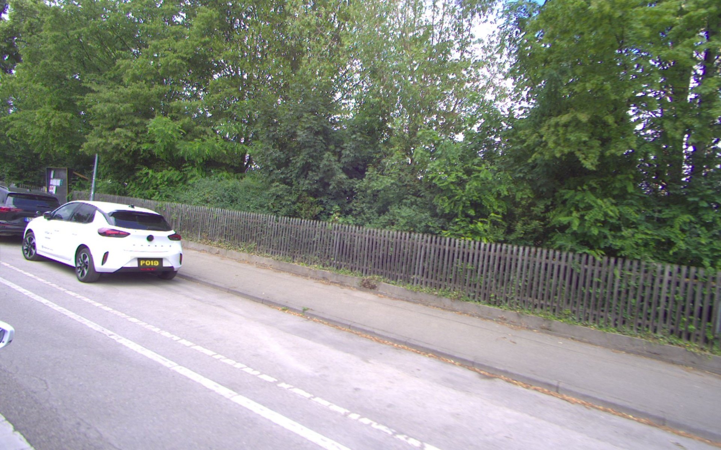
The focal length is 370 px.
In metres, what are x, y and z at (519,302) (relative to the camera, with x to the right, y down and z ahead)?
(3.06, 1.26, 7.20)

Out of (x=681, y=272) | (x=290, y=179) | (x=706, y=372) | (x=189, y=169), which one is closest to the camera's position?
(x=706, y=372)

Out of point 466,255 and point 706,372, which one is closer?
point 706,372

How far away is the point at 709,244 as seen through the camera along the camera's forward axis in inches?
234

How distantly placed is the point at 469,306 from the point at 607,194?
3257mm

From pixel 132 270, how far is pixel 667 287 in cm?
930

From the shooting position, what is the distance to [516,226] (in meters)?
7.86

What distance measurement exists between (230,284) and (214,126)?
1037 centimetres

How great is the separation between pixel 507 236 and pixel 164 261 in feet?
23.6

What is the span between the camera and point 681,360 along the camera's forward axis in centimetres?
581

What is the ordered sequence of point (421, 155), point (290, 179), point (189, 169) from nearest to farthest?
point (421, 155)
point (290, 179)
point (189, 169)

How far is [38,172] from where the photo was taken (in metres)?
23.0

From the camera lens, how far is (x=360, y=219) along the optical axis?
9.63m

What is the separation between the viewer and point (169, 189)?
14.9 meters

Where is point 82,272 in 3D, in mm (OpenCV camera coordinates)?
(-5010, 643, 6631)

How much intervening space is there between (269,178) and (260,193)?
134cm

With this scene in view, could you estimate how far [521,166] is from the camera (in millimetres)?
9138

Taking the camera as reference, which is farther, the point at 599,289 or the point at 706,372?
the point at 599,289

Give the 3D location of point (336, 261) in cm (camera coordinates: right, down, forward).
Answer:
(-65, 66, 949)

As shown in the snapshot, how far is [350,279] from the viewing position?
916 cm

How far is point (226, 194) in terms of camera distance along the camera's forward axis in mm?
12478

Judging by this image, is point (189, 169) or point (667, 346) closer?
point (667, 346)

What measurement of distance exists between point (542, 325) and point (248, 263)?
787 centimetres
